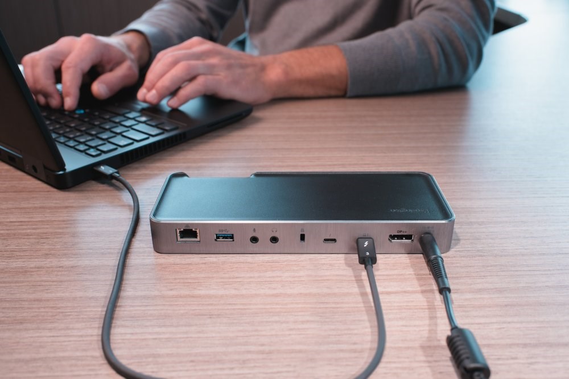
Measured from the camera, the laptop keyboard is 84.1cm away.
Relative to the camera, the cable connector plug at (435, 261) sits at a depth of 62.2cm.
The distance from the cable connector plug at (435, 261) to the docking station at (300, 213) is 11.2cm.
Measured point to point, the spot at pixel (117, 262) and the laptop keyboard at (102, 128) are 24.0cm apart.
The camera is separated from the spot at pixel (117, 262) by 64.2cm.
The estimated depth of the spot at pixel (264, 259) from the camera is 64.5cm.
The docking station at (300, 213) sits 64.5cm from the camera.
Looking through the camera, the spot at pixel (473, 208) is about 71.3cm away.
